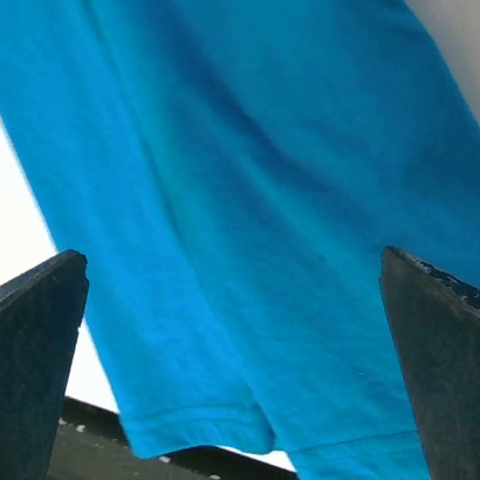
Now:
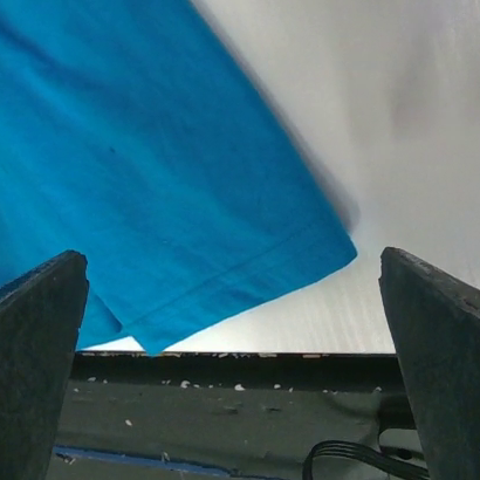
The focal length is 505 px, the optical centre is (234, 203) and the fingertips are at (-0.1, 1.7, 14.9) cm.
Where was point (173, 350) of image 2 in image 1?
out of view
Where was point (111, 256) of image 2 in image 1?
[290, 372]
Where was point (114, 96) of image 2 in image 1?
[342, 204]
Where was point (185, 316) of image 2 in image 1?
[365, 461]
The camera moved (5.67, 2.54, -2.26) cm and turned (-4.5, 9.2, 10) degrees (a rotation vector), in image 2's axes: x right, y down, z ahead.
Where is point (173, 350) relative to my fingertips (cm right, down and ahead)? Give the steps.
Match in image 1: out of view, so can't triangulate
Depth ≈ 25.6 cm
Right of the camera = (x − centre x) × depth / focal length = (173 − 234) × 25.6 / 505 = -3.1 cm
Down from the camera = (y − centre y) × depth / focal length = (350 − 203) × 25.6 / 505 = 7.5 cm
From the fingertips = (right, down, depth) − fingertips = (-3.1, 7.5, 25.6) − (-0.1, 1.7, 14.9) = (-3.0, 5.8, 10.7) cm
Between the fingers? no
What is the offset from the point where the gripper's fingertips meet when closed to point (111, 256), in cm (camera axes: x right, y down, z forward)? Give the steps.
Match in image 1: (290, 372)
Lens distortion: small
Corrected for the turn = (290, 372) rotated by (4.5, -9.2, -10) degrees = (233, 323)
Parallax in x = 233 − 111 = 122 px
Pixels from centre = 233 − 234 = -1 px
Depth = (focal length × move right − pixels from centre × move ahead) / parallax = (505 × 5.67 − (-1) × (-2.26)) / 122 = (2863.35 − 2.26) / 122 = 2861.09 / 122 = 23.5 cm
Right of the camera = (x − centre x) × depth / focal length = (111 − 234) × 23.5 / 505 = -5.7 cm
Down from the camera = (y − centre y) × depth / focal length = (256 − 203) × 23.5 / 505 = 2.5 cm
From the fingertips = (right, down, depth) − fingertips = (-5.7, 2.5, 23.5) − (-0.1, 1.7, 14.9) = (-5.6, 0.8, 8.6) cm
Between the fingers? no
